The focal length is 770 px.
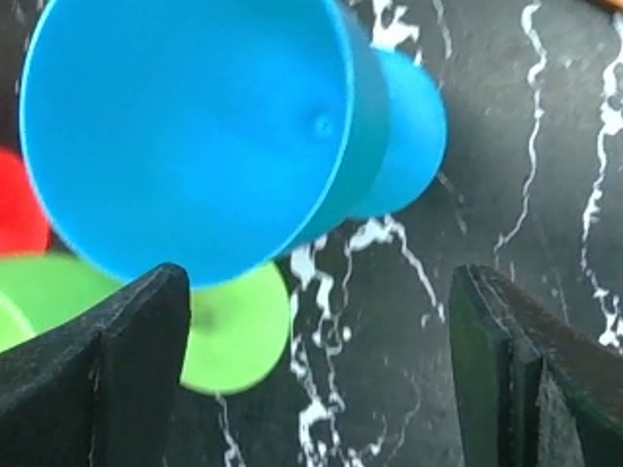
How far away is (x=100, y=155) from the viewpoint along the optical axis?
0.204m

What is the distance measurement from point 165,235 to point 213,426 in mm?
182

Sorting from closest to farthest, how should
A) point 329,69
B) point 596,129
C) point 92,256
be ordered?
point 92,256
point 329,69
point 596,129

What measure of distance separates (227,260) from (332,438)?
179 mm

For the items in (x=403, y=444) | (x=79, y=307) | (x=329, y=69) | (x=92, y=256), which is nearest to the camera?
(x=92, y=256)

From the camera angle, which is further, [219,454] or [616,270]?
[219,454]

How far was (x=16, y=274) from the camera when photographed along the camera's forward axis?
208 mm

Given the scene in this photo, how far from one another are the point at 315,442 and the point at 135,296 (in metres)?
0.241

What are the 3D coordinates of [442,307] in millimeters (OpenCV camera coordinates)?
(55, 31, 324)

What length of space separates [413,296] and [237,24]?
0.152 m

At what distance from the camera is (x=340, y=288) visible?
33.8 cm

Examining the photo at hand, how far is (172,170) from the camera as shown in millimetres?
226

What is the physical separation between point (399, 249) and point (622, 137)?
0.332 feet

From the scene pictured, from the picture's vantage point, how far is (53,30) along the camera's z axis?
184 millimetres

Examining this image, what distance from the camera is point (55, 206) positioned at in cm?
18.7

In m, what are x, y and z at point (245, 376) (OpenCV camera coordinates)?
(-0.030, 0.064, 0.354)

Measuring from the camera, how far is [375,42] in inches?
12.75

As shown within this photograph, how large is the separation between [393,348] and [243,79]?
0.472 ft

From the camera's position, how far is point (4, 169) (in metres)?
0.388

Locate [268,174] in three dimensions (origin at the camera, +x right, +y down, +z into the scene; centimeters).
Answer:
(-1.4, -2.0, 26.4)

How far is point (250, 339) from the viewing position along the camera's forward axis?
351 millimetres

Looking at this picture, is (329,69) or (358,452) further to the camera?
(358,452)

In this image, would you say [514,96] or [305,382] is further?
[305,382]
